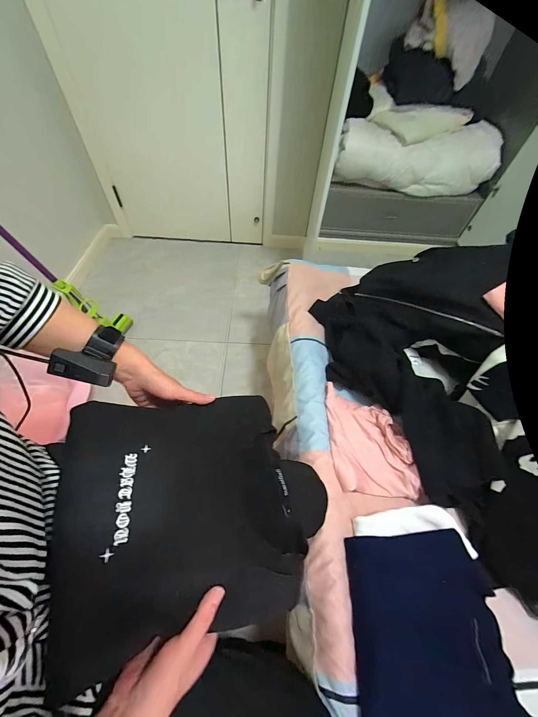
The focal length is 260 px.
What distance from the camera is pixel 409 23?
3.870ft

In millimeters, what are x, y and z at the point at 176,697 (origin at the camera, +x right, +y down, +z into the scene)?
(-88, 322, 248)

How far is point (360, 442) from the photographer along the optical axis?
0.562 m

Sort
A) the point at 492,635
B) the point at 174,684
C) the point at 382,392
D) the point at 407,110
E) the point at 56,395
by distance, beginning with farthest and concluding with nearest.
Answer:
the point at 407,110 > the point at 56,395 > the point at 382,392 > the point at 492,635 > the point at 174,684

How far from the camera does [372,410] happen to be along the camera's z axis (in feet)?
2.017

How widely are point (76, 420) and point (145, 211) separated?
1568 millimetres

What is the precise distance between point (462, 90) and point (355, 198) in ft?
1.959

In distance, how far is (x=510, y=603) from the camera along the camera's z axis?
446 mm

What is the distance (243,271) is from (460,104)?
1317 millimetres

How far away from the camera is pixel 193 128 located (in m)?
0.935

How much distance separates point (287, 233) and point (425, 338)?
1183mm

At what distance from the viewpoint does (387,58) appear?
1316mm

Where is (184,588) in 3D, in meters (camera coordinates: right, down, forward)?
(-0.091, 0.248, 0.281)

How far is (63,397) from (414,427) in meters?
1.023

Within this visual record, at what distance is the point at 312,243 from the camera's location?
1685 millimetres

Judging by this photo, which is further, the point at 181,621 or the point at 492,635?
the point at 492,635

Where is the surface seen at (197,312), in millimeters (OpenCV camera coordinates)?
(-364, -231, 1322)

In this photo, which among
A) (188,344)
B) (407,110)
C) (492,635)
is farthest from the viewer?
(407,110)

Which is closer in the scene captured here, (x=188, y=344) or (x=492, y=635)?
(x=492, y=635)

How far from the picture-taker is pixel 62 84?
100.9 cm

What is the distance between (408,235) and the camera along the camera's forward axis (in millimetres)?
1603

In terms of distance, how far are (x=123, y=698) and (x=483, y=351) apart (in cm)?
79.4
